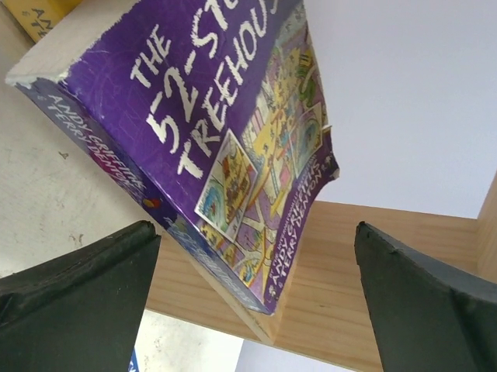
Gripper pointing at the yellow book located at (43, 15) with under 4.8 cm of offset from its axis? True or false?
False
How far must you still advance to be level with the yellow book located at (43, 15) (centimetres)?
1.6 cm
